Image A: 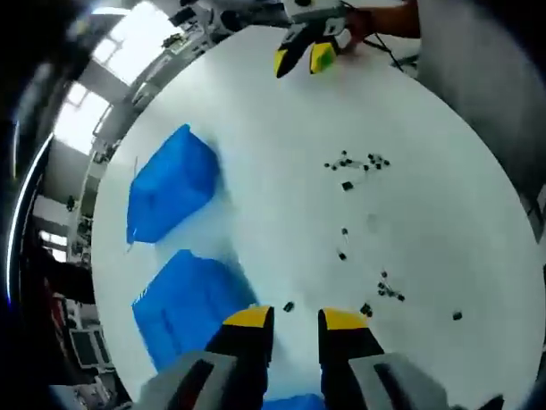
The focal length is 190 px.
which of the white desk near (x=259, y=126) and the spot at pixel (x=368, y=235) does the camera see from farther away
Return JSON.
{"result": "white desk near (x=259, y=126)"}

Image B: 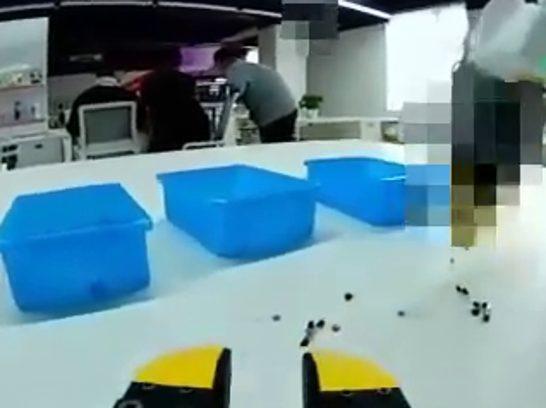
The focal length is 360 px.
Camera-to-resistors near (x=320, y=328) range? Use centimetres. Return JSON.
{"result_cm": 21.3}

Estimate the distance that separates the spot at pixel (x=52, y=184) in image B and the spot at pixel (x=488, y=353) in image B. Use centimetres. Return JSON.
{"result_cm": 75.9}

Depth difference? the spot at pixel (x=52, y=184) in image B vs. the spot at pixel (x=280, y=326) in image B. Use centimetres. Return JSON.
{"result_cm": 42.9}

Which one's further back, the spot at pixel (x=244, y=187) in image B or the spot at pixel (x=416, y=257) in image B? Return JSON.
{"result": "spot at pixel (x=244, y=187) in image B"}

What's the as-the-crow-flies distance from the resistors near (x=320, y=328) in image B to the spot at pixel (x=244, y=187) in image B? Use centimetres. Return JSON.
{"result_cm": 28.2}

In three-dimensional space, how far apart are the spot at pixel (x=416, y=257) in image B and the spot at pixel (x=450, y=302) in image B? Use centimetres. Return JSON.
{"result_cm": 8.2}

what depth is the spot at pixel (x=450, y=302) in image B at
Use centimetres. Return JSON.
{"result_cm": 23.0}

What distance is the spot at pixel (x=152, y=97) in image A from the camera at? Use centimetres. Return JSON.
{"result_cm": 138.6}

